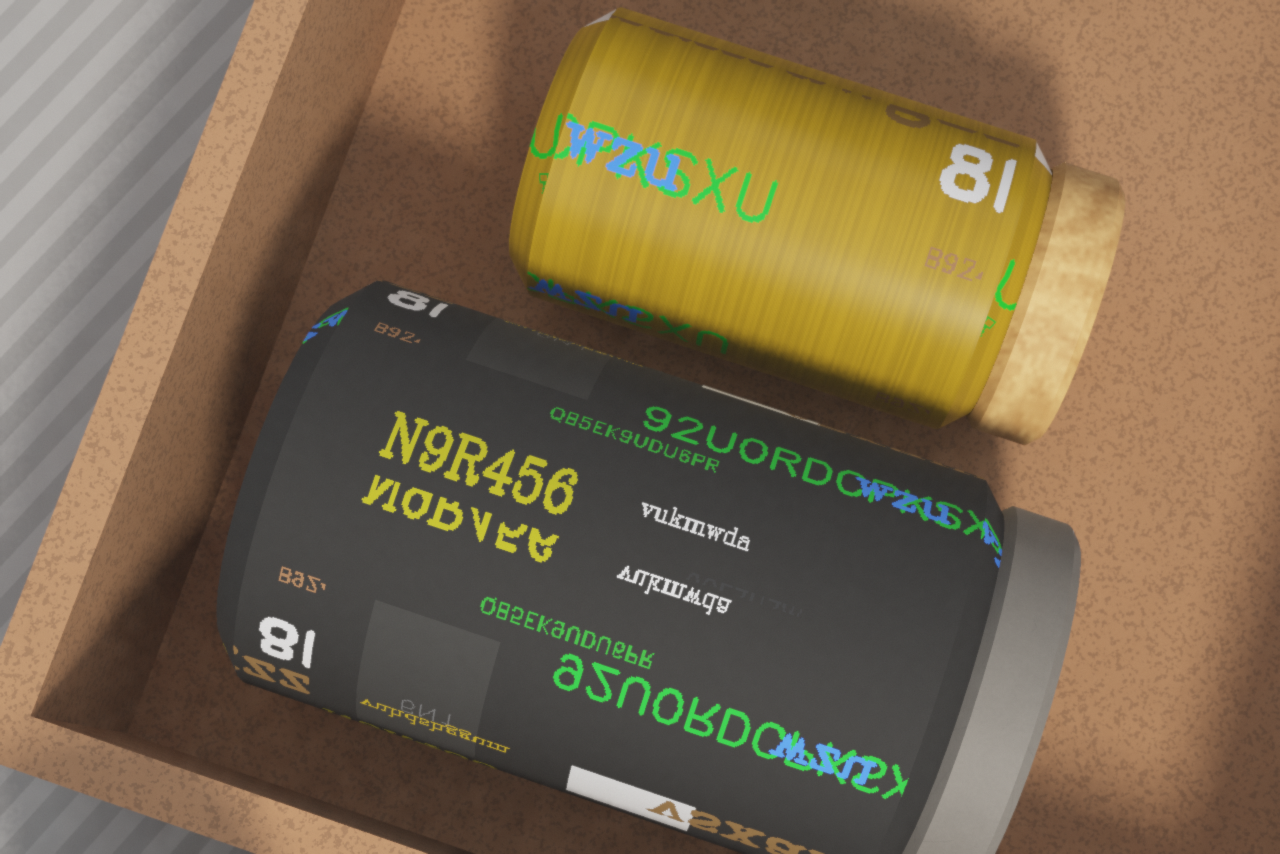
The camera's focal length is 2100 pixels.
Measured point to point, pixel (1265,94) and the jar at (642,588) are 0.202 m apart.
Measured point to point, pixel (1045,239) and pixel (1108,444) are 0.070 m apart.
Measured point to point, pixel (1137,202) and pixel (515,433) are 0.169 m apart.
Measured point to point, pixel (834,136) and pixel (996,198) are 0.033 m apart.
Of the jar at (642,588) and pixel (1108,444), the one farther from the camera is pixel (1108,444).
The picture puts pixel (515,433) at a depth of 0.375 m.
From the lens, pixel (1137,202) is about 0.466 m away.
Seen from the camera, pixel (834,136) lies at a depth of 0.406 m.
